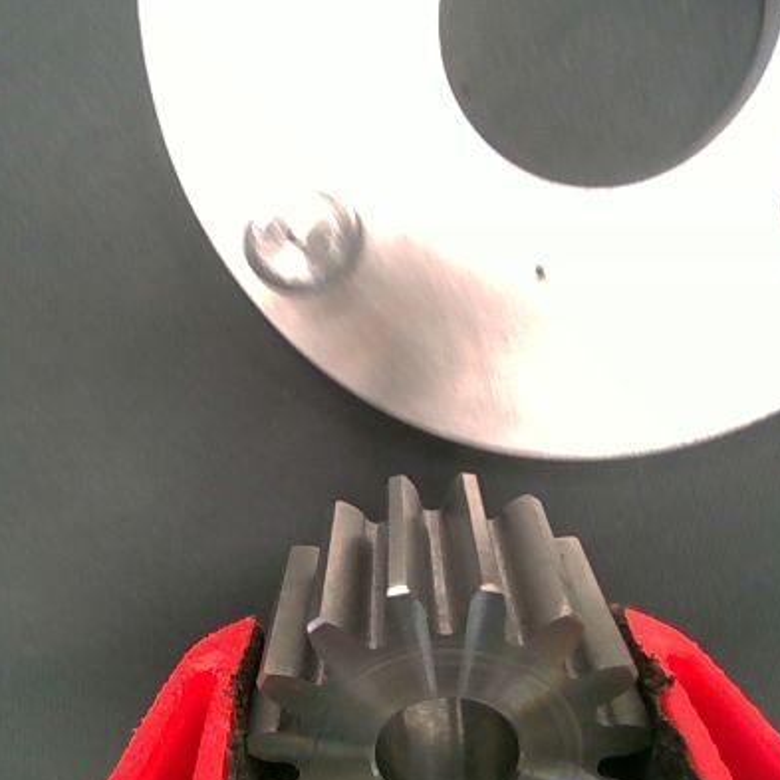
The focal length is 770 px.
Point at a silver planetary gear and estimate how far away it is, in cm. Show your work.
Location: (449, 671)
Opposite edges: (268, 639), (648, 739)
Apparent size = sqrt((648 - 268)^2 + (739 - 639)^2) = 393 px
True size ≈ 4.1 cm
Distance = focal length * true size / apparent size = 770 * 4.1 / 393 = 8.0 cm
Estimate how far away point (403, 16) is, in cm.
11.2
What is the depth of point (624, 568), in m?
0.145
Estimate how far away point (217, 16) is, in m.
0.111
